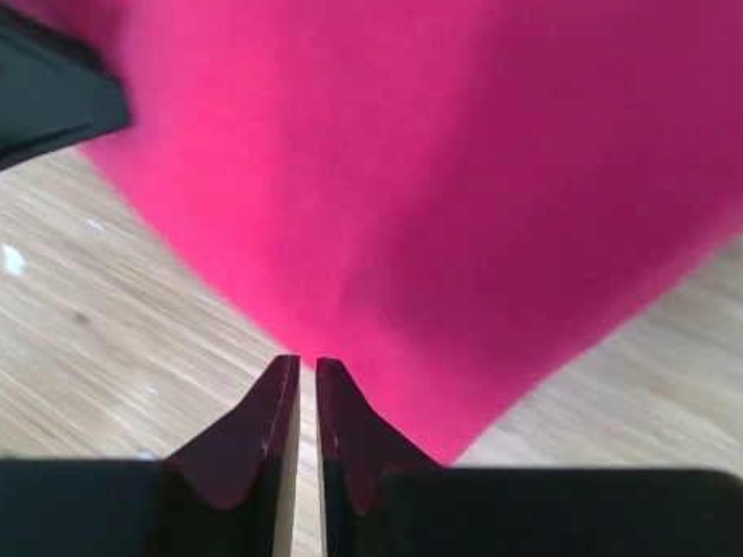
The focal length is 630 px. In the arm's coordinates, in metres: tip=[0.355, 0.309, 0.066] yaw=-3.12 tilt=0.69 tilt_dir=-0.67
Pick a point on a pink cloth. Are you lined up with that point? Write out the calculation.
Pink cloth: pixel (440, 139)
Where the gripper would land, going straight down: (382, 304)
Error right in the image ≈ 0.013 m
Error up in the image ≈ 0.049 m
Image right, in the arm's axes = (cos(yaw), sin(yaw)) = (cos(-3.12), sin(-3.12)) = (-1.000, -0.022)
Image up, in the arm's axes = (-sin(yaw), cos(yaw)) = (0.022, -1.000)
Move = error right × image right + error up × image up = 0.013 × (-1.000, -0.022) + 0.049 × (0.022, -1.000) = (-0.012, -0.049) m
New position = tip + move = (0.355, 0.309) + (-0.012, -0.049) = (0.343, 0.260) m
Distance to move = √((-0.012)² + (-0.049)²) = 0.050 m
Lined up (within 0.02 m)? 0.050 ≥ 0.02, so no
